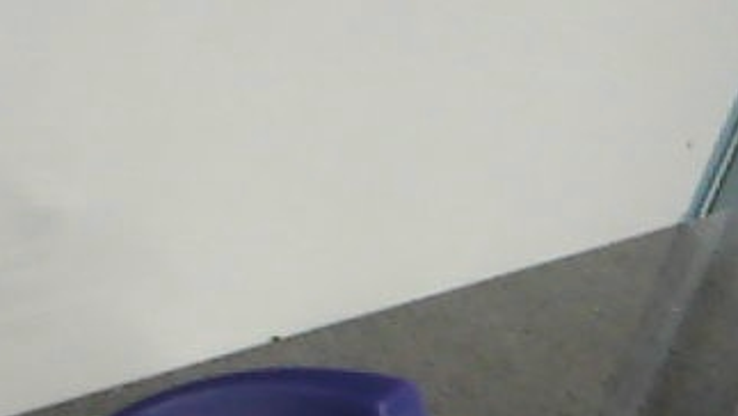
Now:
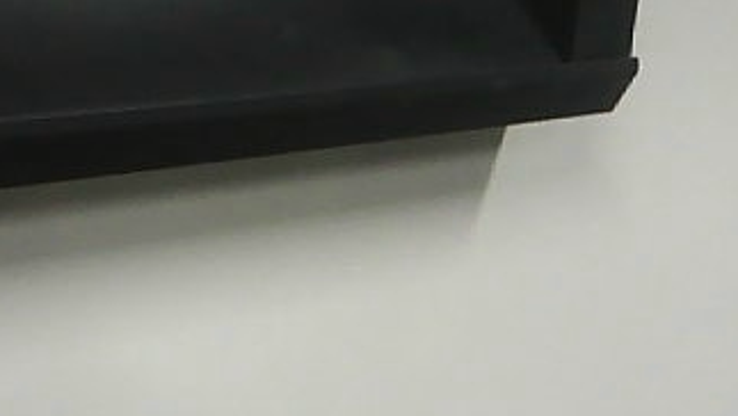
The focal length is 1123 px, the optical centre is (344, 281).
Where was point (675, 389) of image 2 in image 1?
[473, 94]
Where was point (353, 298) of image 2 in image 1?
out of view
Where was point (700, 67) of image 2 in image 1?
out of view
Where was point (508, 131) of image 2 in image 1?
out of view
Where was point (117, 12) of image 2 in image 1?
out of view
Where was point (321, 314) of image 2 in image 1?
out of view
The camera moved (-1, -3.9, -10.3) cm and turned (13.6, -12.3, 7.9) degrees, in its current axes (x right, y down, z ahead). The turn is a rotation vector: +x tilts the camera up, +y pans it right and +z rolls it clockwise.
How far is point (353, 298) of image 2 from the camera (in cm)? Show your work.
Match in image 1: out of view, so can't triangulate
Depth by eye ≈ 50.7 cm
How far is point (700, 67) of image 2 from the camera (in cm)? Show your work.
Match in image 1: out of view, so can't triangulate
Depth by eye ≈ 58.5 cm
